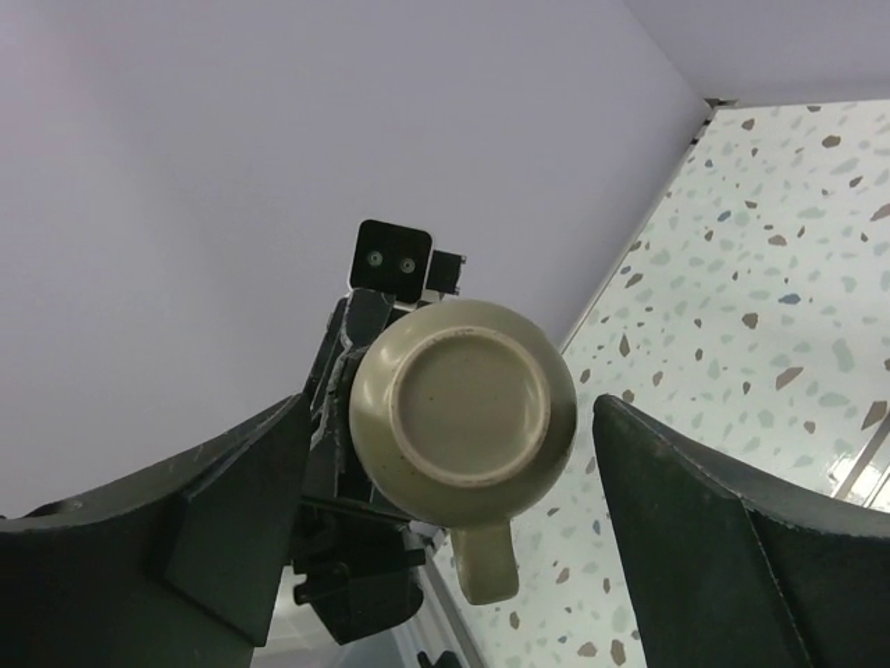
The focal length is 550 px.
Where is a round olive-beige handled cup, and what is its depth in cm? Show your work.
Pixel: (465, 404)
Endpoints: (396, 505), (566, 369)
Apparent span = sqrt((566 - 396)^2 + (505 - 369)^2) = 218 px
Physical span ≈ 5.5 cm
Depth = focal length * physical span / apparent span = 550 * 5.5 / 218 = 13.9 cm
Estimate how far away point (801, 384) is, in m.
0.47
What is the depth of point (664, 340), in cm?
60.2
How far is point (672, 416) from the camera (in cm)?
55.1
